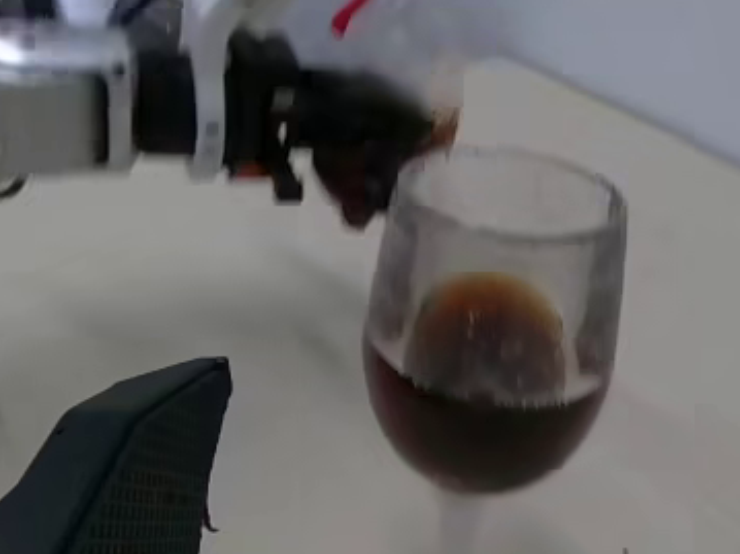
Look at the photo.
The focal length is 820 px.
Operator: i need the depth for the dark drink located at (487, 408)
A rough figure will do. It may not be in the frame, in which case answer "missing".
Robot: 19 centimeters
Operator: What's the z-distance of the spot at pixel (50, 71) from the camera? A rough figure will do.
Robot: 33 centimeters
Operator: Check whether the spot at pixel (149, 441) lies at a greater depth than the spot at pixel (400, 408). Answer yes or no.
Robot: No
